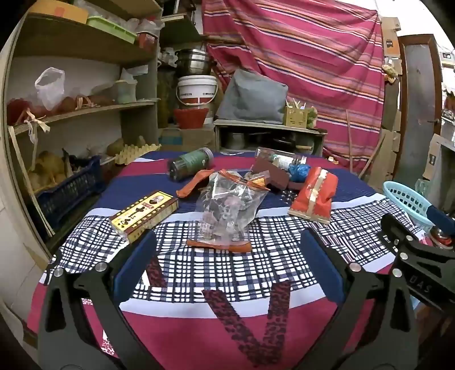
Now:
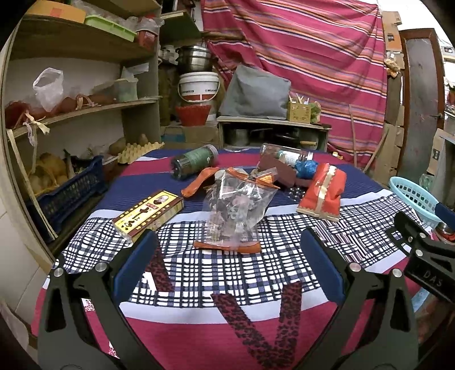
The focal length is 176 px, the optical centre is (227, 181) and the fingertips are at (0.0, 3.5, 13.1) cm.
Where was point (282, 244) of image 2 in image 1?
[273, 245]
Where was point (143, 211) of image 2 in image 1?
[139, 210]
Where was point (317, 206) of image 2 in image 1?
[308, 208]
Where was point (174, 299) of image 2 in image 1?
[166, 294]
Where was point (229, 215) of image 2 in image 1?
[221, 215]
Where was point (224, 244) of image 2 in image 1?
[216, 242]
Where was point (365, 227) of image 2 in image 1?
[356, 229]
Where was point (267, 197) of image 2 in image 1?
[258, 198]
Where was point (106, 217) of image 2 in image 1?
[103, 215]
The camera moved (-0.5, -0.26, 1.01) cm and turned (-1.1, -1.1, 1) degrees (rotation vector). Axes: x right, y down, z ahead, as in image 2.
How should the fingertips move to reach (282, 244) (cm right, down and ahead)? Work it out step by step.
Same point in image 1: (273, 245)
Lens distortion: small
Without the rotation = (273, 245) rotated by (1.1, 1.1, -1) degrees = (277, 241)
Shift in x = 277 - 282 = -5 px, too small to triangulate
Depth by eye ≈ 22.2 cm
Right of the camera ≈ 7.6 cm
Down from the camera ≈ 8.7 cm
From the fingertips = (right, down, depth) - fingertips = (7.6, 8.7, 22.2) - (0.0, 3.5, 13.1) = (7.6, 5.2, 9.1) cm
Would closing now pinch that exact spot? no
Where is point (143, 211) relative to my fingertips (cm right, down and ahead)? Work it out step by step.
Same point in image 1: (139, 210)
Lens distortion: too large to triangulate
Depth by eye ≈ 25.5 cm
Right of the camera ≈ -13.4 cm
Down from the camera ≈ 4.9 cm
From the fingertips = (right, down, depth) - fingertips = (-13.4, 4.9, 25.5) - (0.0, 3.5, 13.1) = (-13.4, 1.4, 12.4) cm
Would closing now pinch that exact spot? no
